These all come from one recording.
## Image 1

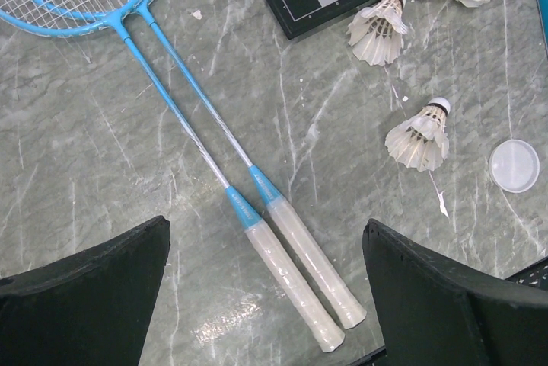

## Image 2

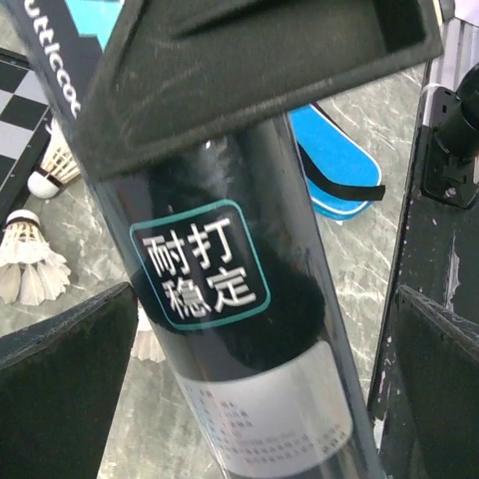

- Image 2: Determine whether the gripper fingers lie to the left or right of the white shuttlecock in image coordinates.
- right
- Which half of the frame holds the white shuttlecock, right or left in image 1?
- right
